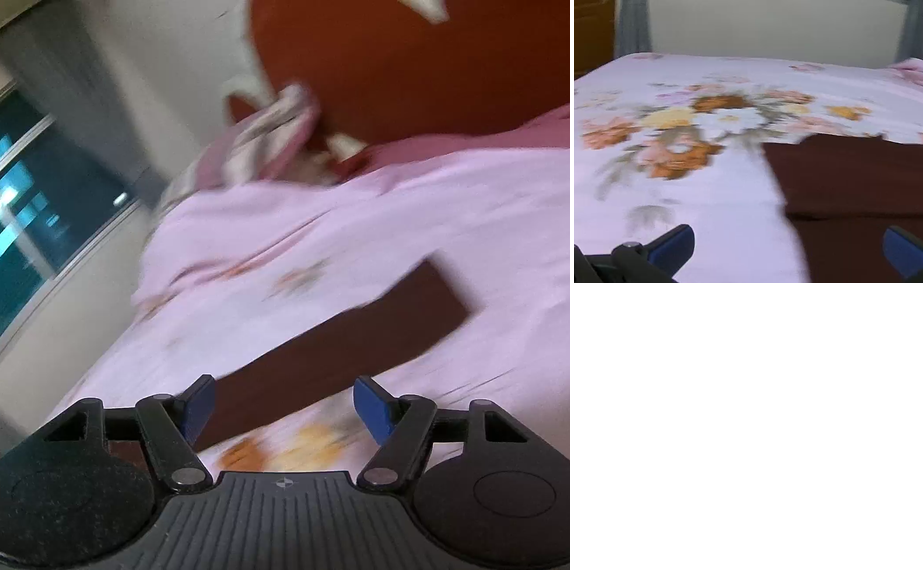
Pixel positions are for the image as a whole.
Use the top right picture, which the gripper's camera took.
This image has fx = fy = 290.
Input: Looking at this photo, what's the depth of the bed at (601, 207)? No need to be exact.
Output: 12 inches
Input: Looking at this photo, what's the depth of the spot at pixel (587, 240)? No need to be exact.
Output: 10 inches
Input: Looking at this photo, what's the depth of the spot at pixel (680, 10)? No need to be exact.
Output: 68 inches
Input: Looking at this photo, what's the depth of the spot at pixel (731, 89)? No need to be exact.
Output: 28 inches
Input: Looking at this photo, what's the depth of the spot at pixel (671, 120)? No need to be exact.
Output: 20 inches
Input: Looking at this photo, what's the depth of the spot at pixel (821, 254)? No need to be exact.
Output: 10 inches
